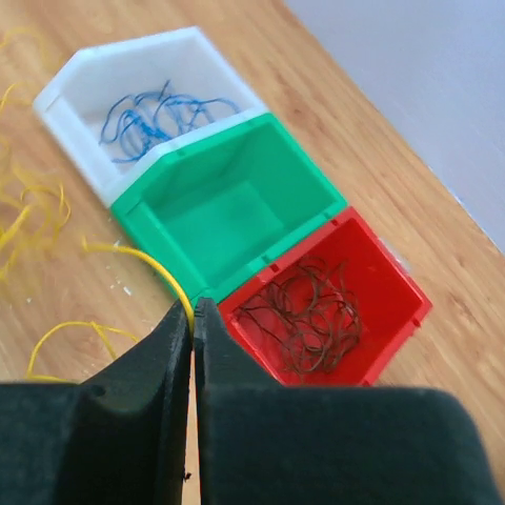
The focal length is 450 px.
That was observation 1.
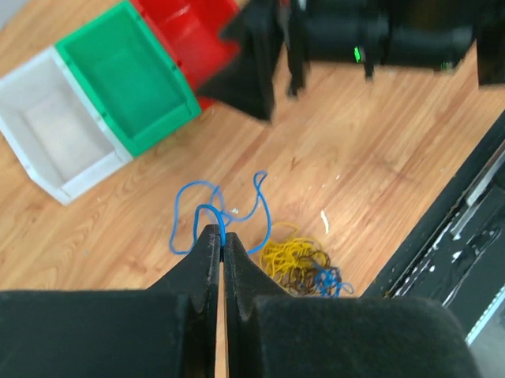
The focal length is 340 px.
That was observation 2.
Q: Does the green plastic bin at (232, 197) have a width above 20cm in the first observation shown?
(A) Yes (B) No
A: B
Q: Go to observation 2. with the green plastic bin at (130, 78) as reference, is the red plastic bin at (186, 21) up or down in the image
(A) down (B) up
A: B
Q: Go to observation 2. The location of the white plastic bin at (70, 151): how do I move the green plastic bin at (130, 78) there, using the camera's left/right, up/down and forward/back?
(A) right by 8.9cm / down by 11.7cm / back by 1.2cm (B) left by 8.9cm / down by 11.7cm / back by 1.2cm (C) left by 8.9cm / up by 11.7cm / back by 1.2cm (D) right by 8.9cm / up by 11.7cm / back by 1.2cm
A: B
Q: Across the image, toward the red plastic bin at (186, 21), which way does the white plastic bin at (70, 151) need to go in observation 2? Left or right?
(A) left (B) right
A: B
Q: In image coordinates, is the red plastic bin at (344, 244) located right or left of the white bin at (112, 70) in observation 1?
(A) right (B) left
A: A
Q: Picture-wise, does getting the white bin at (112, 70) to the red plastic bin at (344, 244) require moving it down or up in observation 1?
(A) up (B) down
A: B
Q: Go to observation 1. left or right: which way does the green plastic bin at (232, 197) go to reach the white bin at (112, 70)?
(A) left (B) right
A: A
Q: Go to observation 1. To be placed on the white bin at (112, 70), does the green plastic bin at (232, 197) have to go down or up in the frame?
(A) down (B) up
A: B
